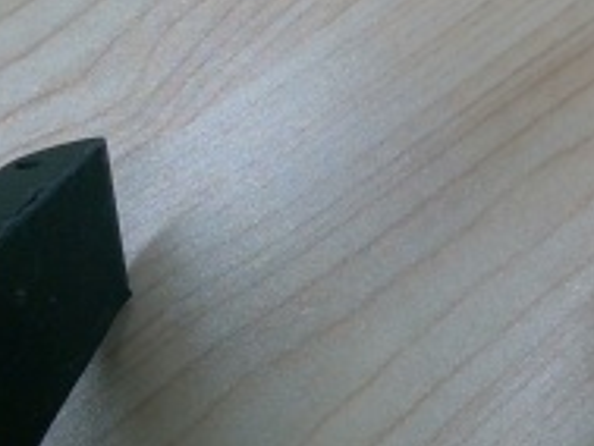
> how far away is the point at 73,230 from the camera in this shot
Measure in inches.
3.0 inches.
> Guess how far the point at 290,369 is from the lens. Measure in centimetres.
Estimated at 9.6 centimetres.
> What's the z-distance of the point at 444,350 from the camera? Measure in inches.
Depth: 3.7 inches.
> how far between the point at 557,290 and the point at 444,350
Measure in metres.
Straight line: 0.019 metres.
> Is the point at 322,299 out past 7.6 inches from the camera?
no
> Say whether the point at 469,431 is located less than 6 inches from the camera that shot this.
yes
